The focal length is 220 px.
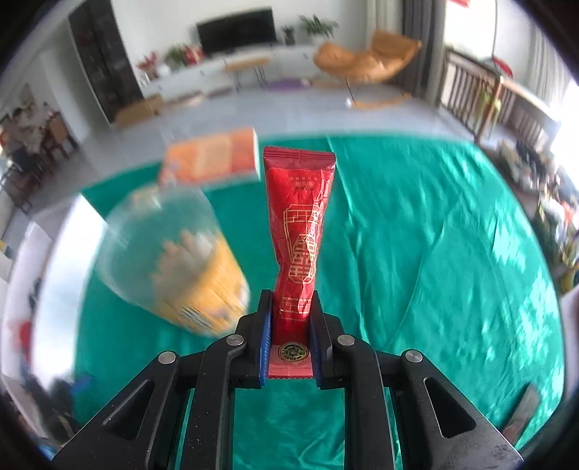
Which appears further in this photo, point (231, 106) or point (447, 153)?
point (231, 106)

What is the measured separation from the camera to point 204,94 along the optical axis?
6.684 feet

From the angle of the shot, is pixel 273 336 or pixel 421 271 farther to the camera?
pixel 421 271

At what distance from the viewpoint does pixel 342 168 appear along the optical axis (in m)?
0.386

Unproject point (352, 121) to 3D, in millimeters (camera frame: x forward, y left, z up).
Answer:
(1467, -505, 871)

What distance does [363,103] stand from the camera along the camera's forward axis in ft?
5.290

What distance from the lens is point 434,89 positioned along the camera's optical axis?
1.480 metres

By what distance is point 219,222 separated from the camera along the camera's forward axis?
1.150 ft

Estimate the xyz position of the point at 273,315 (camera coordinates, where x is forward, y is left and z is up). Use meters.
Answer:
(0.099, 0.005, -0.036)

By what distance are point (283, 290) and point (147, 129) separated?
8.689 feet

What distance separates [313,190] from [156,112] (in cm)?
288.5

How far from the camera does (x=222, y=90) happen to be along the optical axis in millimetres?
2122

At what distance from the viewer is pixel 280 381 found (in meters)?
0.212

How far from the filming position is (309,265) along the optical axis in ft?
0.324

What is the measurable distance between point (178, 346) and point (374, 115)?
1.893 meters

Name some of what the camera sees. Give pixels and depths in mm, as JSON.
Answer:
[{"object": "green cloth", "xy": [416, 253], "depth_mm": 279}, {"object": "red packet", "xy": [299, 231], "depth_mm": 100}]

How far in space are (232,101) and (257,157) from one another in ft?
6.435

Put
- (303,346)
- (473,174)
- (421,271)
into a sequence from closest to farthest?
1. (303,346)
2. (421,271)
3. (473,174)
